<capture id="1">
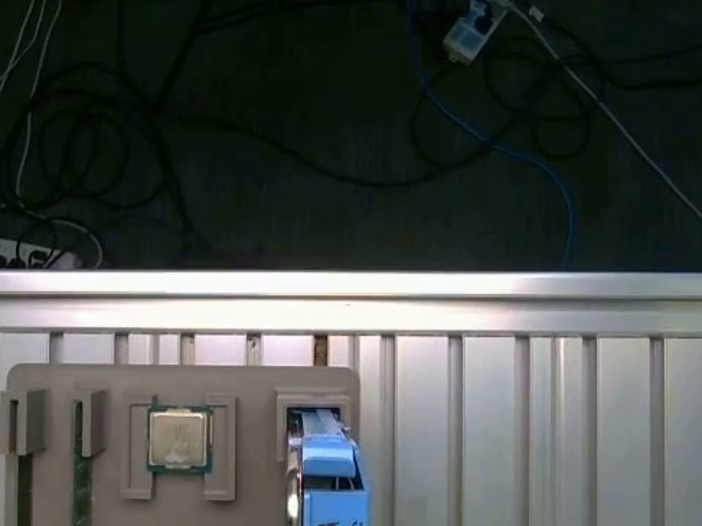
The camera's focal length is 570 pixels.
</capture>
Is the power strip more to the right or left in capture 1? right
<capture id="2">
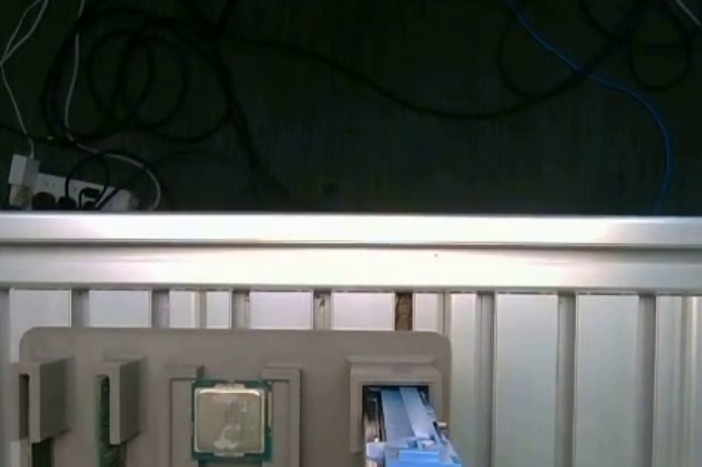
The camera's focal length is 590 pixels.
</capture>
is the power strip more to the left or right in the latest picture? left
